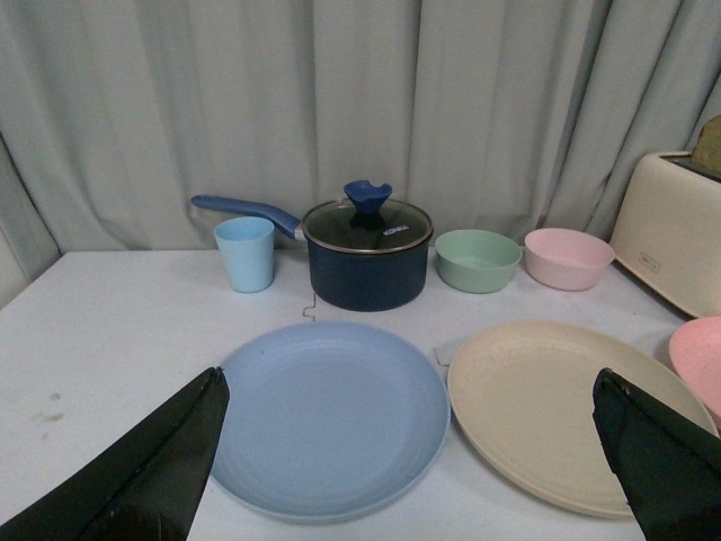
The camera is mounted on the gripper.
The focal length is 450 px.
Question: am i right that the blue plate at pixel column 327, row 418 is further from camera than the point at column 640, row 218
Options: Yes | No
Answer: No

Question: How far is the point at column 365, row 147 from me, looking through this camera?
Options: 599 mm | 1153 mm
Answer: 599 mm

Question: How far is the point at column 128, row 68 from me, looking through this camera?
Options: 2368 mm | 1118 mm | 249 mm | 528 mm
Answer: 528 mm

